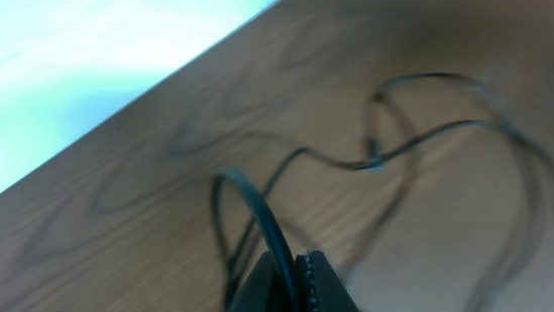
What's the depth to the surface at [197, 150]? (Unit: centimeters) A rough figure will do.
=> 43 centimeters.
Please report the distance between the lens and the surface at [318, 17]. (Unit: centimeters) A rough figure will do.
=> 50 centimeters.
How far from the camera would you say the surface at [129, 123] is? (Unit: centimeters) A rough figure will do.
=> 45 centimeters.
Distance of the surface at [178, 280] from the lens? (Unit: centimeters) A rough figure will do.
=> 37 centimeters.
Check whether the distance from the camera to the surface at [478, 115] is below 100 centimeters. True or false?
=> True.
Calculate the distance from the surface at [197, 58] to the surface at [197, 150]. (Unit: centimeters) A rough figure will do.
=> 15 centimeters.
